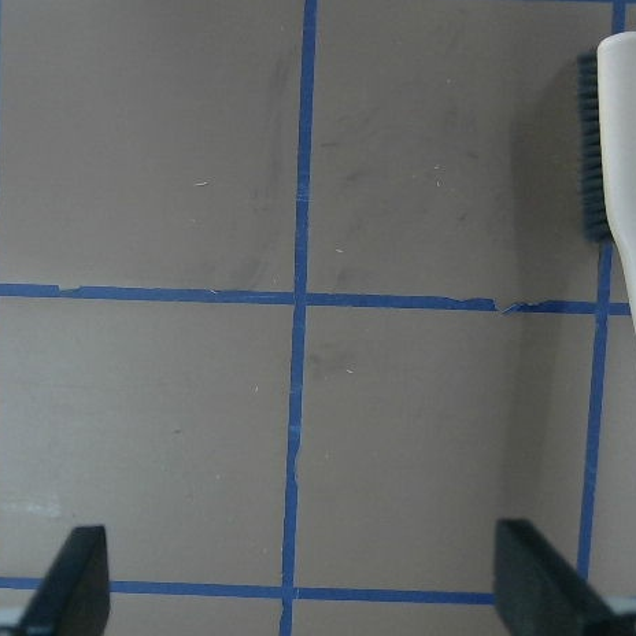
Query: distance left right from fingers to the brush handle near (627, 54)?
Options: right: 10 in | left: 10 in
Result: right: 10 in
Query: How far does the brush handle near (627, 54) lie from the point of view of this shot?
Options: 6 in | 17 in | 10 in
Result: 17 in
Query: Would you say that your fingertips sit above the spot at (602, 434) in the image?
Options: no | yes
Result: no
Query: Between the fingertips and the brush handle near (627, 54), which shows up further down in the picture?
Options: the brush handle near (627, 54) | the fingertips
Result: the fingertips
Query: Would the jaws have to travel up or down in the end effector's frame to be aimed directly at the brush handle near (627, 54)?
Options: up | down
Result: up
